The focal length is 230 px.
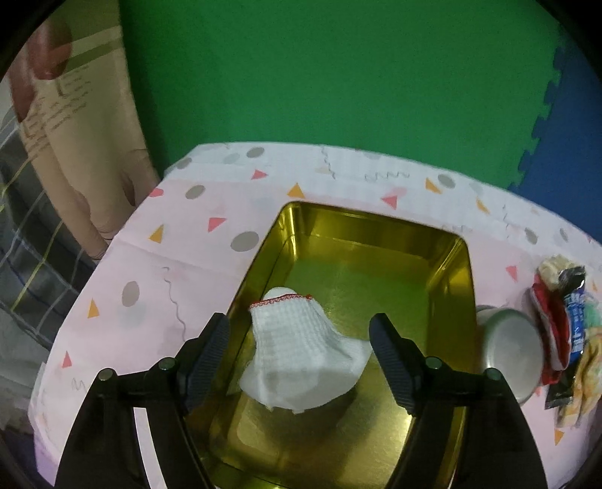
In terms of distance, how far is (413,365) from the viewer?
7.1 cm

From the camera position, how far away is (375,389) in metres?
0.155

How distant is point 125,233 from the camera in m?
0.277

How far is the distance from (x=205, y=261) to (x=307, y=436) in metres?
0.196

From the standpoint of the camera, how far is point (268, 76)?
29.0cm

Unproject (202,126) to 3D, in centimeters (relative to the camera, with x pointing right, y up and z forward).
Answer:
(-19.9, 26.4, 39.5)

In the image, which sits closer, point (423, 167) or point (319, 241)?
point (319, 241)

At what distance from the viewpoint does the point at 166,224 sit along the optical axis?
28.0 centimetres

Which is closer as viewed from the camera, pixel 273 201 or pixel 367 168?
pixel 273 201

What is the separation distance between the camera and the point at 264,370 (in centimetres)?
14.1

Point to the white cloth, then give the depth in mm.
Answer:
[301,354], 144 mm

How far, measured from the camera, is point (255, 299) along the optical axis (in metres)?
0.180

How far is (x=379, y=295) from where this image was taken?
0.203 metres

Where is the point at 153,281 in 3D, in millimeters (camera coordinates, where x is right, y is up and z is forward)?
(-167, -30, 225)

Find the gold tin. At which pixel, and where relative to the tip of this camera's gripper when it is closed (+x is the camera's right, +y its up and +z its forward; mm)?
[448,256], offset (144, 34, 62)

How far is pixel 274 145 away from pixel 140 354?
14.49 inches

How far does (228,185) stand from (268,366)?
0.261 metres

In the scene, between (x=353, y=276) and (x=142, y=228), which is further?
(x=142, y=228)

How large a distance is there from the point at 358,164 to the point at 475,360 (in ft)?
0.982
